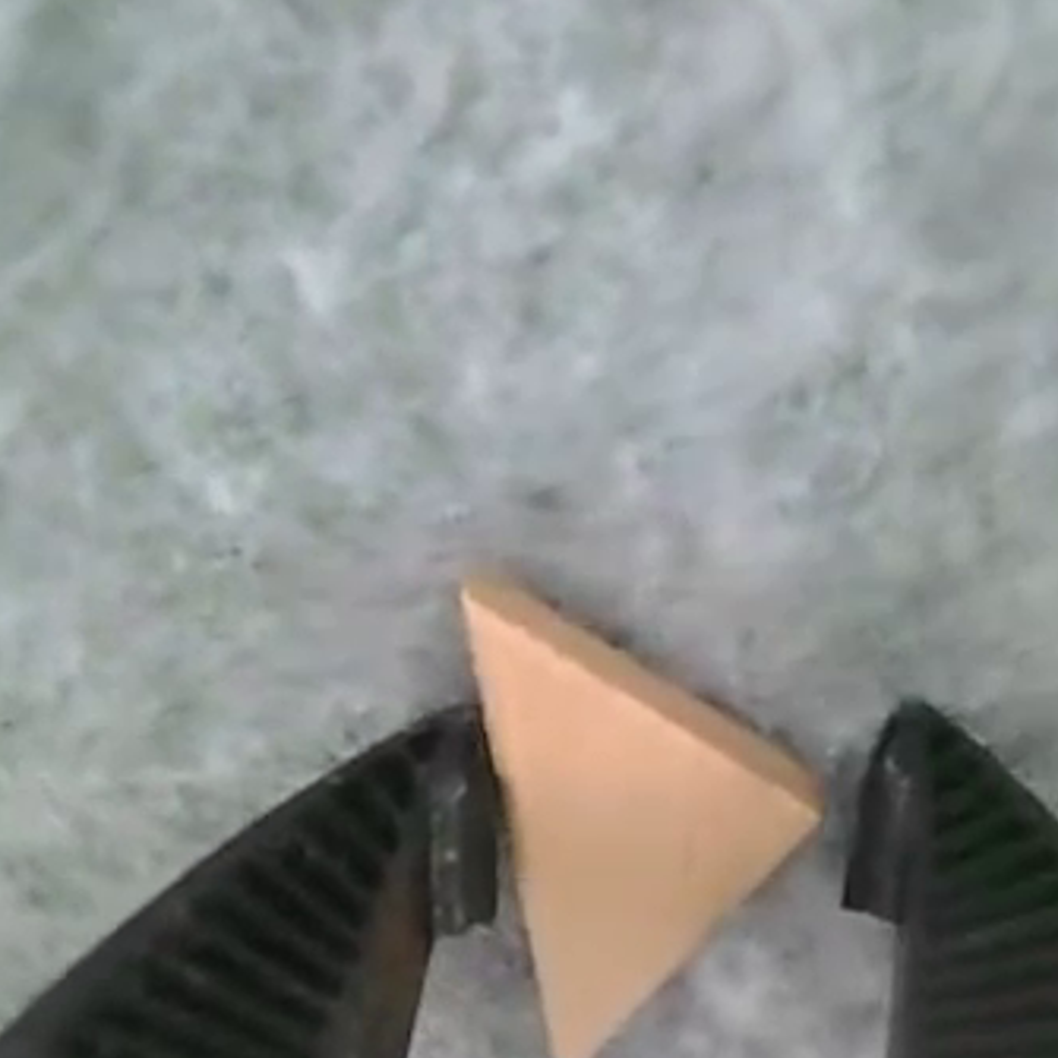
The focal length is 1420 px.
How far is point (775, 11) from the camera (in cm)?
9.4
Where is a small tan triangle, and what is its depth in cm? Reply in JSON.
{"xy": [620, 813], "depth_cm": 11.3}
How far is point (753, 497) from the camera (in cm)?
10.9
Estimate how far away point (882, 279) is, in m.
0.10
